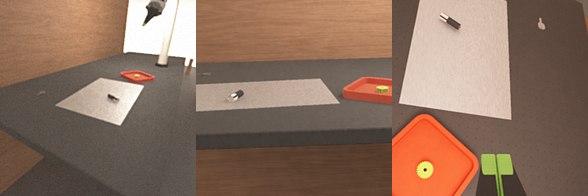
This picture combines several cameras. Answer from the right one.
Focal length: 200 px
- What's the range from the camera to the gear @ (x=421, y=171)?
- 0.312 m.
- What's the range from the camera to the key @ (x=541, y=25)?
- 0.586 m.
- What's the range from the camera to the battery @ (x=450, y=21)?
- 0.445 m.
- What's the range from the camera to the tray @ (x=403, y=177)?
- 0.307 m.
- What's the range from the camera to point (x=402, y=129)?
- 0.335 m.
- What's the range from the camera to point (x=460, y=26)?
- 0.454 m.
